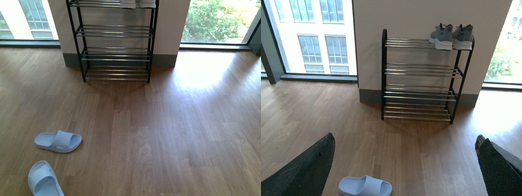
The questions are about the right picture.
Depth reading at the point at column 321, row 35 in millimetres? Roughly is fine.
1692
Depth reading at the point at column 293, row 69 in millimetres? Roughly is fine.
1821
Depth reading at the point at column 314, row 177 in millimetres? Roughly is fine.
77
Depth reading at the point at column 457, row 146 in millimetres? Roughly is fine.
911
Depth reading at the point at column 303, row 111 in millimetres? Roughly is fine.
1179
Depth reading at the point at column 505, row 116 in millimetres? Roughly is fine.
1151
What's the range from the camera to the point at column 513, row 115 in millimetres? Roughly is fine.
1163
